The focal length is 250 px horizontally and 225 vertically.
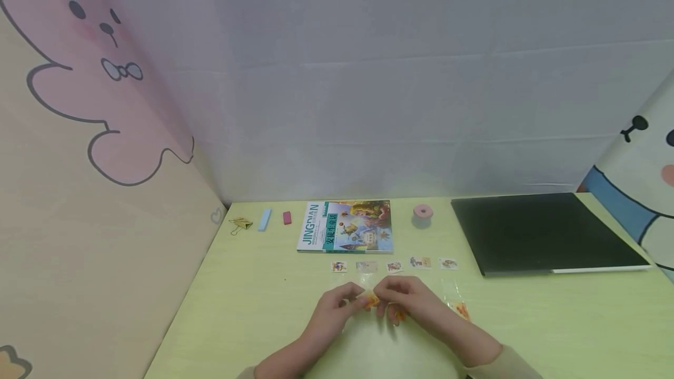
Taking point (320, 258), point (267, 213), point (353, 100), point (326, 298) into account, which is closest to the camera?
point (326, 298)

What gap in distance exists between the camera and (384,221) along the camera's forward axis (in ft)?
2.12

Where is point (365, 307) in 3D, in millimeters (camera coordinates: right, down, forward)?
(48, 235, 450)

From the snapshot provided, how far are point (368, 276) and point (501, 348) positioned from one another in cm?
25.8

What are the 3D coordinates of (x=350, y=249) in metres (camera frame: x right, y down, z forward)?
(0.029, 0.158, 0.600)

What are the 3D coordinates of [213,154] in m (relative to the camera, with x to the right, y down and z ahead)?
(-0.321, -0.098, 0.645)

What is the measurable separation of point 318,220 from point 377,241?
167 mm

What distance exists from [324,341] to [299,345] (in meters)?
0.04

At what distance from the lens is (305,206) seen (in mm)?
712

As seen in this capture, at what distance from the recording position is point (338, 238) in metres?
0.62

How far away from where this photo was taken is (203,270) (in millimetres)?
613

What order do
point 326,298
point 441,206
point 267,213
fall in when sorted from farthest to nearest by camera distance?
point 267,213 → point 441,206 → point 326,298

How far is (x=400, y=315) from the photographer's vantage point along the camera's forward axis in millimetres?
498

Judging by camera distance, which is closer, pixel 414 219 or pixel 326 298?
pixel 326 298

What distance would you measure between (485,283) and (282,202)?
54.7 centimetres

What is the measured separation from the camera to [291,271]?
0.59 metres

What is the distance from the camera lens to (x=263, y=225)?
69.5 cm

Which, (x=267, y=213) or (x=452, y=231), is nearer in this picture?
(x=452, y=231)

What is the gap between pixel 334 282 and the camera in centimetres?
56.1

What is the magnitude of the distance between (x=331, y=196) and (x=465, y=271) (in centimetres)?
37.0

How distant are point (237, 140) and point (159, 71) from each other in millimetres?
200

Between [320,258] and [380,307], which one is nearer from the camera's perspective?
[380,307]

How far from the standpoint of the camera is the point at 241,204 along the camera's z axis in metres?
0.77
